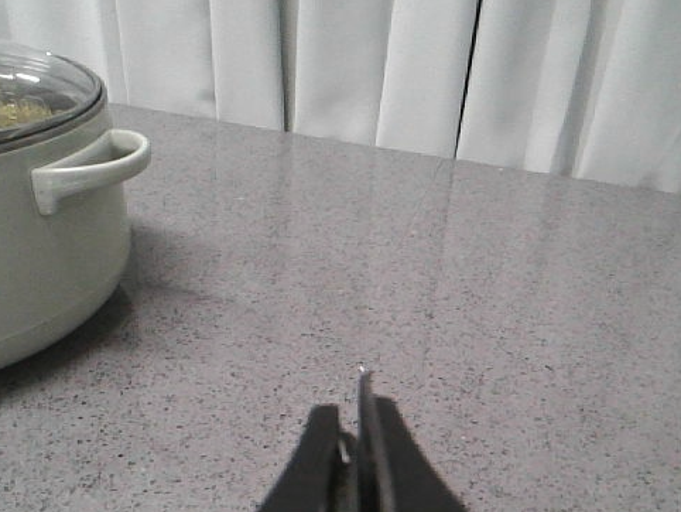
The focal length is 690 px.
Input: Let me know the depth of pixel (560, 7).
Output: 66.7 cm
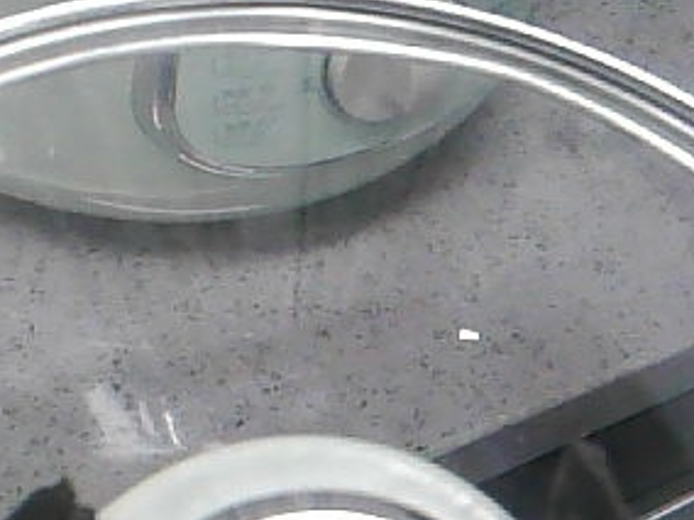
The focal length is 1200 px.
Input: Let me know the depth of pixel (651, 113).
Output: 19.2 cm
